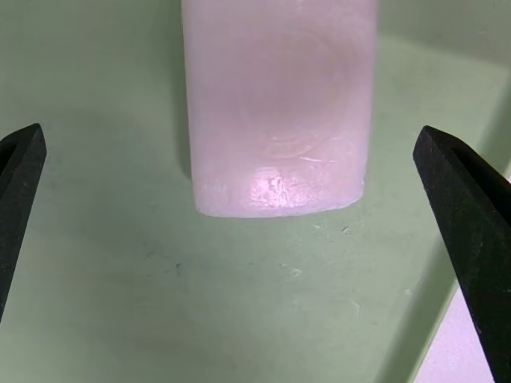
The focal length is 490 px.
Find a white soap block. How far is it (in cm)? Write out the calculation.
Position in the image: (277, 78)
Edge pixels: (186, 88), (373, 76)
Span in pixels = sqrt((373 - 186)**2 + (88 - 76)**2) = 187 px
True span ~ 5.8 cm
Distance = focal length * true span / span in pixels = 490 * 5.8 / 187 = 15.2 cm
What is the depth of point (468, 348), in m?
0.219
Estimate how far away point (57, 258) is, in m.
0.202
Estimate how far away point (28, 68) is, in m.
0.177
